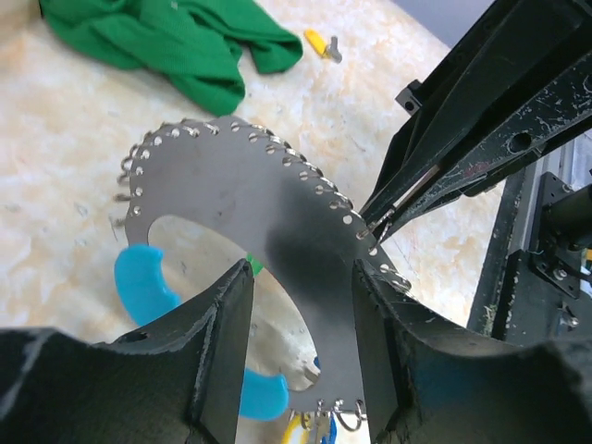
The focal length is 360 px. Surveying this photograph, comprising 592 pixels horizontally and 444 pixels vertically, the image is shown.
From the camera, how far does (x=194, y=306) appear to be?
0.314ft

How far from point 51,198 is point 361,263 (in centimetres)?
22.3

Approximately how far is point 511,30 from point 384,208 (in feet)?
0.288

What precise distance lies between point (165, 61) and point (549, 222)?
47.7cm

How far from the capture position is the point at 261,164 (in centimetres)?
16.0

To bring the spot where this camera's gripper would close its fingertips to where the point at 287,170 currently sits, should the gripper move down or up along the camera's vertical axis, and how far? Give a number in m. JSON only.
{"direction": "up", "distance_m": 0.042}

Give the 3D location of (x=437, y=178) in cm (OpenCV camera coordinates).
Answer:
(6.3, -2.0, 16.6)

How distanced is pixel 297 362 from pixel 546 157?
52.7cm

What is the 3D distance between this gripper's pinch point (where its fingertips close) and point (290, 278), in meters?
0.024

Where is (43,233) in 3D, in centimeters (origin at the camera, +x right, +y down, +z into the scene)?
(-16.7, 0.7, 23.3)

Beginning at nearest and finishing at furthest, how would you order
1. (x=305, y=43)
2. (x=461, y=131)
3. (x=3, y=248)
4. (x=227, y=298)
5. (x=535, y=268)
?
(x=227, y=298), (x=461, y=131), (x=3, y=248), (x=535, y=268), (x=305, y=43)

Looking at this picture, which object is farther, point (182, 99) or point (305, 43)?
point (305, 43)

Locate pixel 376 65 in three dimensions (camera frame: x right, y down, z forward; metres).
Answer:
(0.104, -0.215, 0.491)

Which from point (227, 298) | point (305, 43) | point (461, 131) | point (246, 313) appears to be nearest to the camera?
point (227, 298)

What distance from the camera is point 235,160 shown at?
161mm

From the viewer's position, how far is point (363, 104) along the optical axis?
436 millimetres

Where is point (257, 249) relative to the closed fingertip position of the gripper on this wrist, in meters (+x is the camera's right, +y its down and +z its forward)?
(-0.021, -0.007, 0.021)

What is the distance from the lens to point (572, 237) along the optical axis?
0.437 metres

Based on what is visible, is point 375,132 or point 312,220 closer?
point 312,220

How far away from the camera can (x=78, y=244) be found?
238mm

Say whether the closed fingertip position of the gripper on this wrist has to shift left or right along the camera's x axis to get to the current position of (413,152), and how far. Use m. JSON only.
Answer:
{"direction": "right", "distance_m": 0.051}

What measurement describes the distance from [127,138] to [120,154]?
17mm

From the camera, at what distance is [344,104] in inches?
16.64

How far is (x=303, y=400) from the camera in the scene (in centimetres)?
18.8

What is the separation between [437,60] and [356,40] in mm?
156

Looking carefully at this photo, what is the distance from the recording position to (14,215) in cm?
23.1

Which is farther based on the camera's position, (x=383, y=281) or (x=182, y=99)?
(x=182, y=99)
